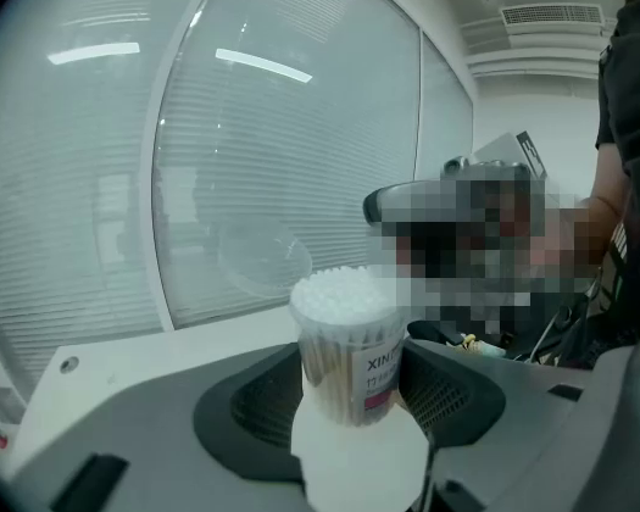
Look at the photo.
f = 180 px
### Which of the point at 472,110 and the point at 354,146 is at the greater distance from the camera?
The more distant is the point at 472,110.

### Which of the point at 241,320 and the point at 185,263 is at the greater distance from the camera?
The more distant is the point at 241,320.

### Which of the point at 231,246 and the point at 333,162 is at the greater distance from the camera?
The more distant is the point at 333,162.

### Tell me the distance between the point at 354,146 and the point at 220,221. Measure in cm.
Roughly 52.6 centimetres in a straight line.

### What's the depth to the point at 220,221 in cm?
48.1 centimetres from the camera.

